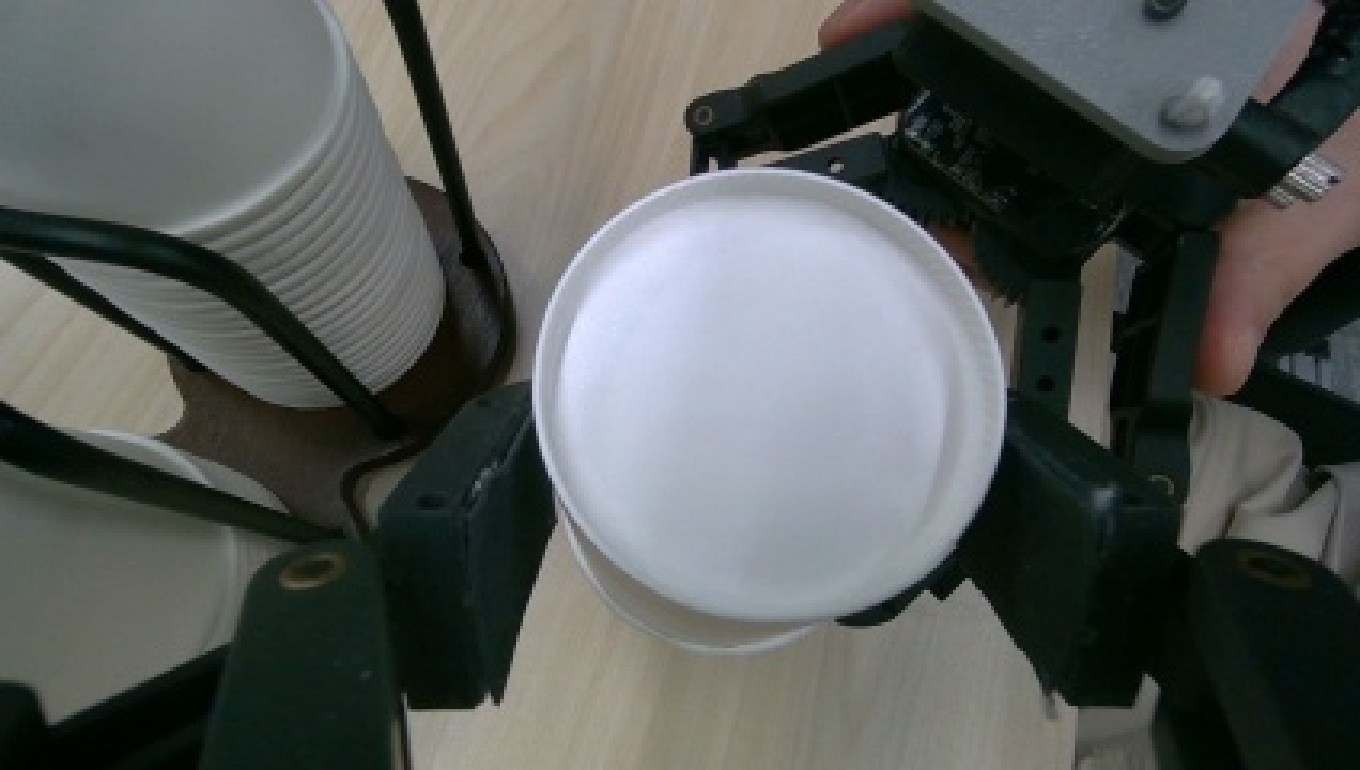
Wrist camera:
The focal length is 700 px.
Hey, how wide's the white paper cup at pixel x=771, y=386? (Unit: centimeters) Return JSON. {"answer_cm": 5.3}
